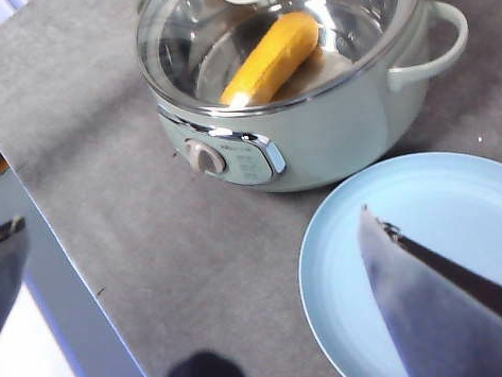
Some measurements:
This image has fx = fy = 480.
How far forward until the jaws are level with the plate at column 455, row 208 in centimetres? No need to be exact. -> 22
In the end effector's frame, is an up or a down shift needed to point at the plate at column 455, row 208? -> down
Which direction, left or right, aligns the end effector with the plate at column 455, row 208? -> right
